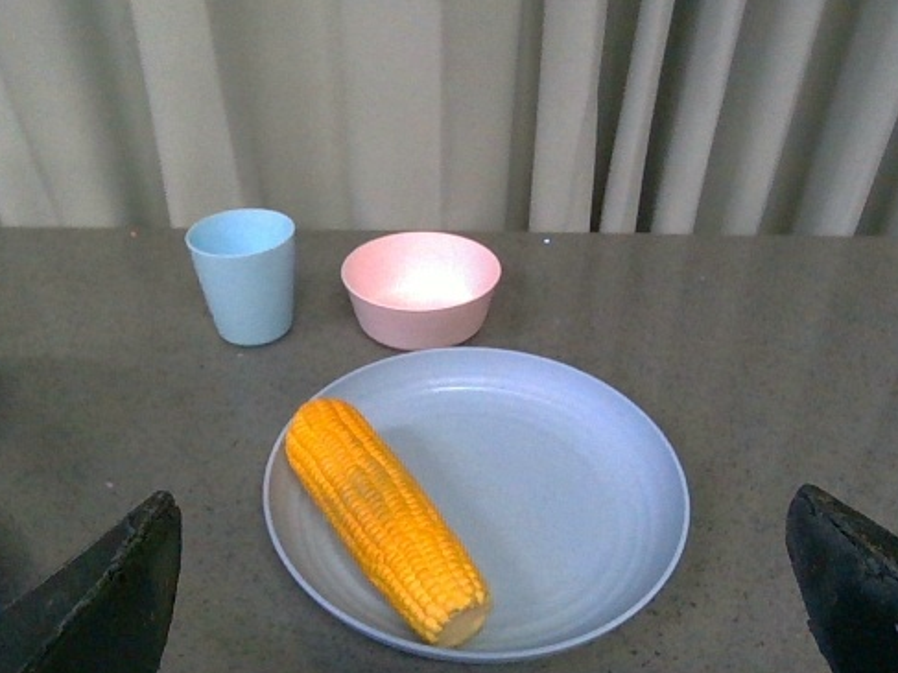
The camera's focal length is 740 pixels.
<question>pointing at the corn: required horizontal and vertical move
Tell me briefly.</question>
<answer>21 mm left and 174 mm down.</answer>
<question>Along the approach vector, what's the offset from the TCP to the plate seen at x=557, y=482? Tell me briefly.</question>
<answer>Still 252 mm.</answer>
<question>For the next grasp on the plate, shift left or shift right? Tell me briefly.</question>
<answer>I'm going with right.</answer>
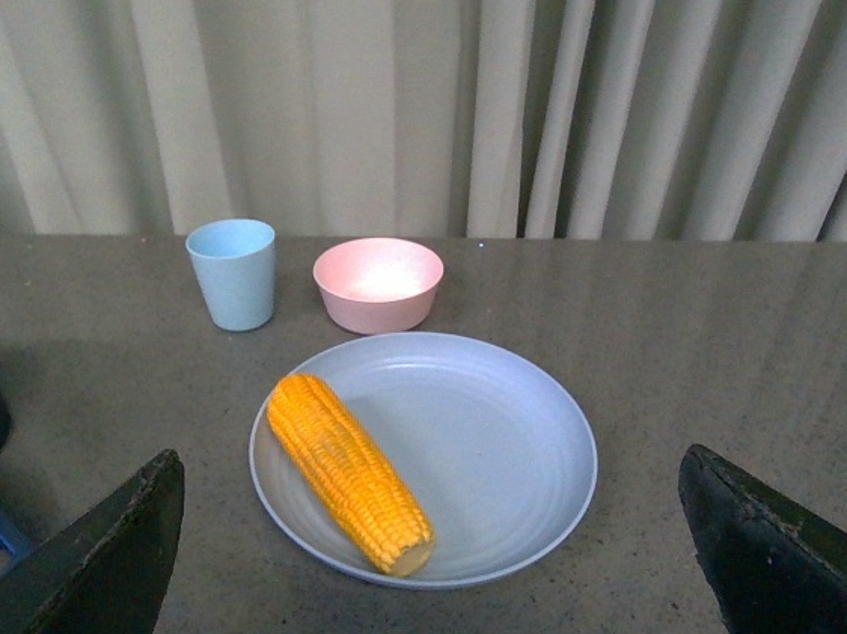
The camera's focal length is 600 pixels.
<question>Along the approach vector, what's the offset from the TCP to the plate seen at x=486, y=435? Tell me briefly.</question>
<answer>Still 258 mm.</answer>
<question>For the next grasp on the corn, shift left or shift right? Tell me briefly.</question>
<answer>I'm going with left.</answer>
